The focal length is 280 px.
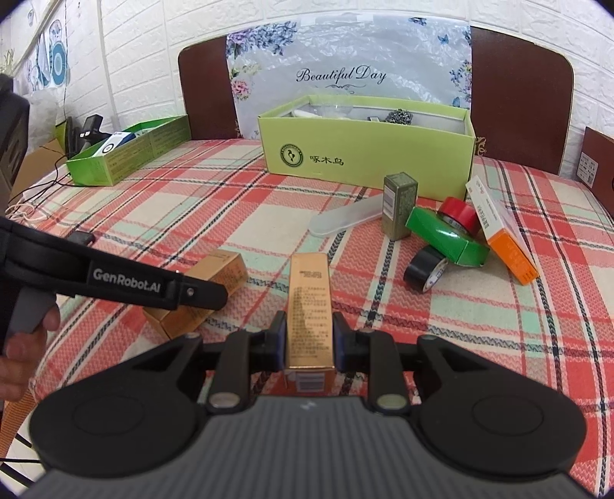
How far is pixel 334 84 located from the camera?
0.466 metres

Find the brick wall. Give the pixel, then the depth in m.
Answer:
[146, 57], 0.571 m

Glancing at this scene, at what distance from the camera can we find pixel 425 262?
201 millimetres

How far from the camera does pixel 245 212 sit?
33.1 centimetres

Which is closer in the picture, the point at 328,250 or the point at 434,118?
the point at 328,250

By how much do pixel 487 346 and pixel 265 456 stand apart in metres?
0.183

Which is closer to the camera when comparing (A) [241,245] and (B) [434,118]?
(A) [241,245]

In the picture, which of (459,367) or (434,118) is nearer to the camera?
(459,367)

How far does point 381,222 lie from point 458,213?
0.076 metres

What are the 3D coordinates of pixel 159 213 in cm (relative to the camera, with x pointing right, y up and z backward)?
(-20.6, 4.8, -35.5)

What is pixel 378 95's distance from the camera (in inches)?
17.61

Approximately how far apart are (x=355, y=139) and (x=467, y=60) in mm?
288

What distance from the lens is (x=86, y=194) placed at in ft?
1.537

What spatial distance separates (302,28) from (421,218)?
0.443 m

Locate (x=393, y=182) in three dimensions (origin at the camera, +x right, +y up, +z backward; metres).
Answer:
(0.072, 0.056, -0.231)

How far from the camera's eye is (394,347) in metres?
0.083

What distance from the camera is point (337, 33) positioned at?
1.319 ft

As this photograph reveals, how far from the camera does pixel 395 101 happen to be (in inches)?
15.55
